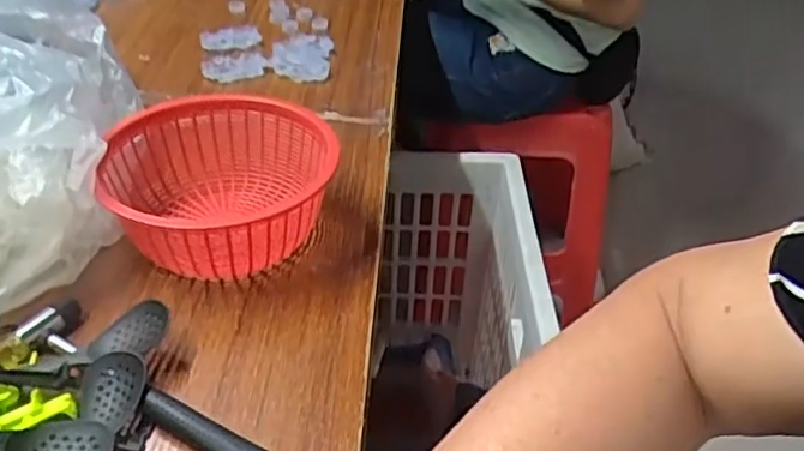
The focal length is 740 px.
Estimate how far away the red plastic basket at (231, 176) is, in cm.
58.9
